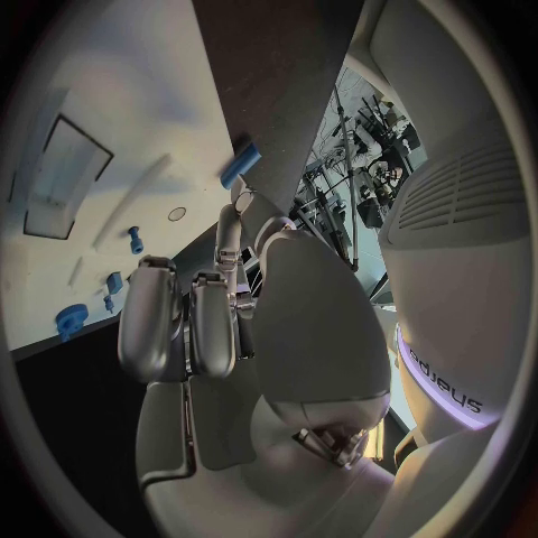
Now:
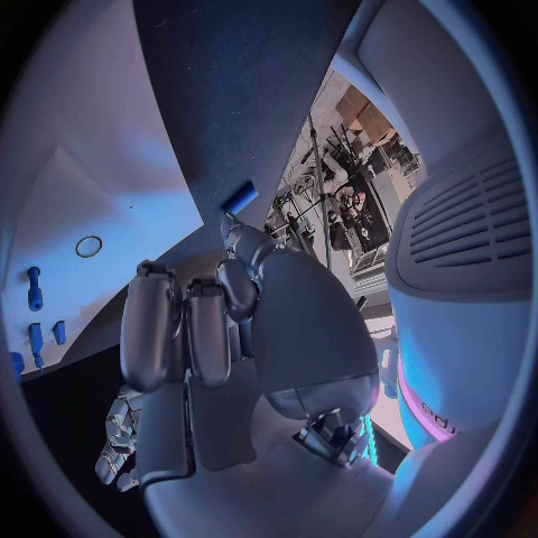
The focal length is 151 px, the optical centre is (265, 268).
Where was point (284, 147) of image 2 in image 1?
[306, 140]
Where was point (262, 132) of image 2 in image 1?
[289, 134]
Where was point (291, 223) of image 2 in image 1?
[320, 198]
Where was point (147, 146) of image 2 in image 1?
[217, 154]
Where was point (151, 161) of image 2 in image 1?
[219, 162]
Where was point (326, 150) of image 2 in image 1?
[359, 122]
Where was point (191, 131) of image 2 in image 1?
[242, 142]
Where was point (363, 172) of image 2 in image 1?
[398, 146]
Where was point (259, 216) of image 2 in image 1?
[288, 191]
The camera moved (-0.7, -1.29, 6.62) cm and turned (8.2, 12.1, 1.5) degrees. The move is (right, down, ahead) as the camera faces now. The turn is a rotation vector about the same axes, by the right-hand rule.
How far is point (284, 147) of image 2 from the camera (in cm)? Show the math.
Same point in image 1: (306, 140)
Lens distortion: too large to triangulate
Depth ≈ 15.7 cm
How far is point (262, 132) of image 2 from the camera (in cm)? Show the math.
Same point in image 1: (289, 134)
Lens distortion: too large to triangulate
Depth ≈ 12.0 cm
